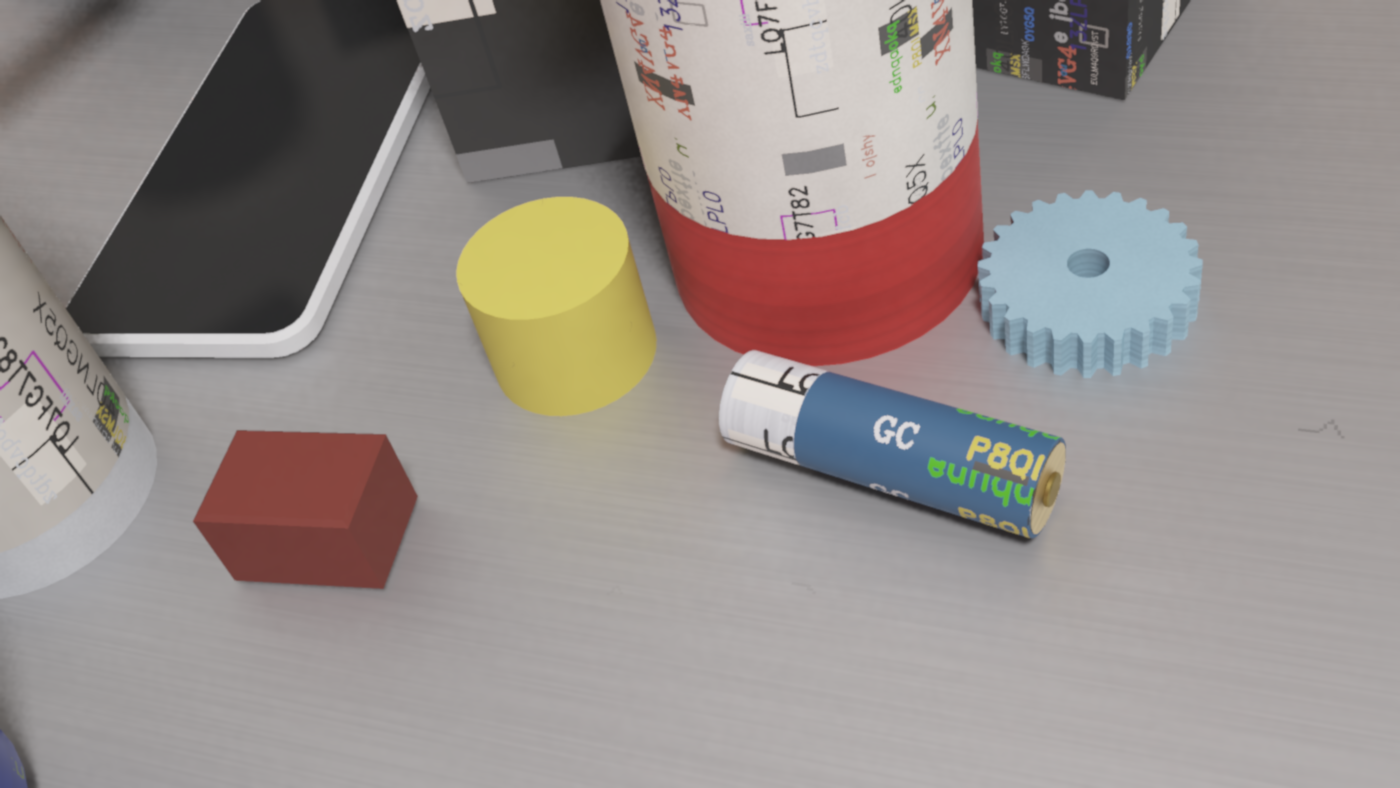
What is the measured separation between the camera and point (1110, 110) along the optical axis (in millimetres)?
389

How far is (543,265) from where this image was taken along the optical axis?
0.34 m

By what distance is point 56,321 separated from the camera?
0.33 m

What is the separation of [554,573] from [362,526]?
1.63 inches

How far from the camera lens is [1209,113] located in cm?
38.1

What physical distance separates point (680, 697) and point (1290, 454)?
0.437 feet

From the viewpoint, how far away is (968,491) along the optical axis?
0.978 feet

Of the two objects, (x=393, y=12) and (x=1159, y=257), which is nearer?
(x=1159, y=257)

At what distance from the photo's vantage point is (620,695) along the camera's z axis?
11.77 inches

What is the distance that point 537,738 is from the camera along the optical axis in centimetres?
29.6

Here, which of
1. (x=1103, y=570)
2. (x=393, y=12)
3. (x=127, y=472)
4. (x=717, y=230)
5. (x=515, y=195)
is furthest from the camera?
(x=393, y=12)

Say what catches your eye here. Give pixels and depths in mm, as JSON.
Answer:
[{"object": "gear", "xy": [1090, 283], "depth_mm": 334}, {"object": "block", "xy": [308, 508], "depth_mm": 314}]

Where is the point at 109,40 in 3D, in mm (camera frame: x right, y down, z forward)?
(-195, -117, 501)

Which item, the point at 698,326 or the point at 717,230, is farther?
the point at 698,326

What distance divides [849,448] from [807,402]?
0.01 metres

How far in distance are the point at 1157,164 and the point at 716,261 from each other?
0.12 meters

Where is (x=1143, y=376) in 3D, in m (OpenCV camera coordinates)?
(0.096, -0.004, 0.329)

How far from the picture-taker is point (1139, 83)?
0.39 meters
